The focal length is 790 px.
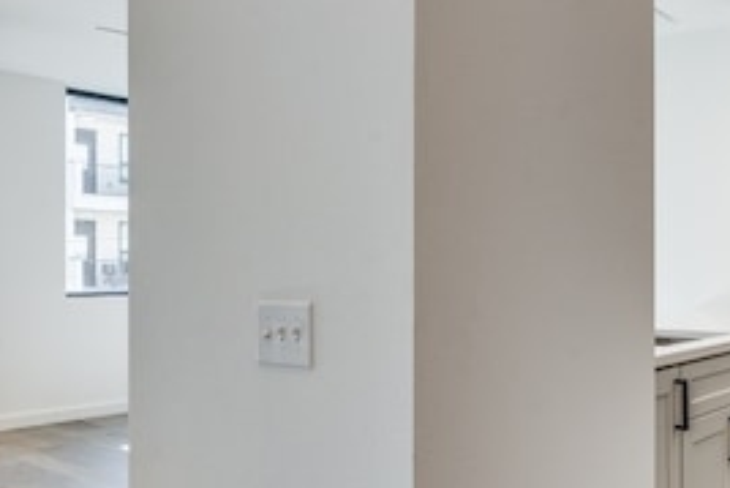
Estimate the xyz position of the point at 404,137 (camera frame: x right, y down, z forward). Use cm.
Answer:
(7, -17, 130)

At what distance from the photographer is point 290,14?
1521 millimetres

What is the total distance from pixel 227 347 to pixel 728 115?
3.48 meters

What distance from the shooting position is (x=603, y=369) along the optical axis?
5.60 feet

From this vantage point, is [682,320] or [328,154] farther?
[682,320]

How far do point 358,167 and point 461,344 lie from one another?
0.36 meters

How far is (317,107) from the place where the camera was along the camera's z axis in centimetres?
146

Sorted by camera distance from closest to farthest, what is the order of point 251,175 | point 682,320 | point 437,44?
point 437,44 < point 251,175 < point 682,320

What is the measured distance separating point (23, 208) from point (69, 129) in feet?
2.45

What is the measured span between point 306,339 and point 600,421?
708 millimetres

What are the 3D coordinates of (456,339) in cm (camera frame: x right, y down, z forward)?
(16, 17, 135)

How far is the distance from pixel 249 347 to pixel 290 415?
0.17 meters

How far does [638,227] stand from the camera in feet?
5.97

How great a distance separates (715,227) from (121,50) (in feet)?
12.4

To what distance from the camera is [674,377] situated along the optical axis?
205 centimetres

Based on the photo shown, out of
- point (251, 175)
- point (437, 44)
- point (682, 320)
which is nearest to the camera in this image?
point (437, 44)

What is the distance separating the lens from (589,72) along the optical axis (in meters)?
1.69

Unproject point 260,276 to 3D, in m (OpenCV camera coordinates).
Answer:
(-0.19, 0.06, 1.57)

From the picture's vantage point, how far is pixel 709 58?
165 inches

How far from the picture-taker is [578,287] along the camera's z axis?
1.64 meters

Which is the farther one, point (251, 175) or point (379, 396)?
point (251, 175)

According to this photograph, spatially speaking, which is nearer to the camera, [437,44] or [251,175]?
[437,44]

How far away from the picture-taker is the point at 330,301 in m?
1.42
